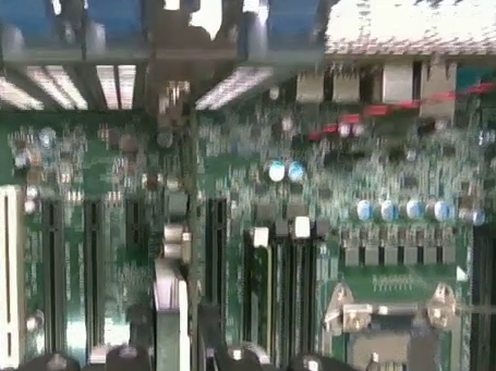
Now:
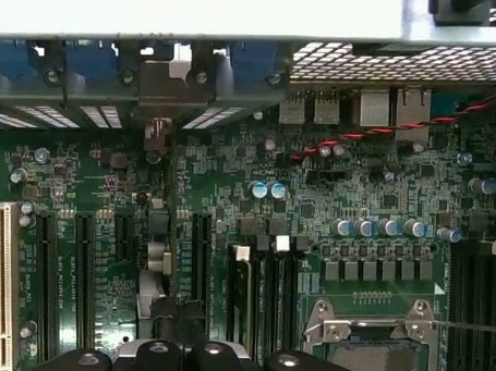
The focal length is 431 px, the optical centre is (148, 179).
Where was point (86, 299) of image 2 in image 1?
[96, 289]
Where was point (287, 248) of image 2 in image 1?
[307, 232]
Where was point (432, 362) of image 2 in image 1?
[455, 350]
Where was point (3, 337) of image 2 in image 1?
[9, 329]
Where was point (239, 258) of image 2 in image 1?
[256, 243]
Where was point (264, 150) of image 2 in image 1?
[280, 131]
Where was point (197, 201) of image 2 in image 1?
[211, 185]
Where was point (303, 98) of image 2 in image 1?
[321, 75]
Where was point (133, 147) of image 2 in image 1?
[143, 129]
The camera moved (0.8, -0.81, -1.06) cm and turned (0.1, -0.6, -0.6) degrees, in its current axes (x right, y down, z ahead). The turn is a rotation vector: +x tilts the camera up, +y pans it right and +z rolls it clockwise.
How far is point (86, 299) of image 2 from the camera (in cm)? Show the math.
In image 1: (96, 289)
Lens distortion: small
Corrected for the turn = (96, 289) rotated by (-0.1, 0.6, 0.6) degrees = (99, 289)
Disparity in x = 99 - 86 = 13 px
Pixels from centre = 99 - 148 = -49 px
Depth = (focal length * move right - pixels from centre * move ahead) / disparity = (431 * 0.8 - (-49) * (-1.06)) / 13 = (344.8 - 51.94) / 13 = 292.86 / 13 = 22.5 cm
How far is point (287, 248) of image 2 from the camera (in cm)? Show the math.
In image 1: (307, 232)
Lens distortion: small
Corrected for the turn = (307, 232) rotated by (-0.1, 0.6, 0.6) degrees = (312, 235)
Disparity in x = 312 - 287 = 25 px
Pixels from centre = 312 - 148 = 164 px
Depth = (focal length * move right - pixels from centre * move ahead) / disparity = (431 * 0.8 - 164 * (-1.06)) / 25 = (344.8 - (-173.84)) / 25 = 518.64 / 25 = 20.7 cm
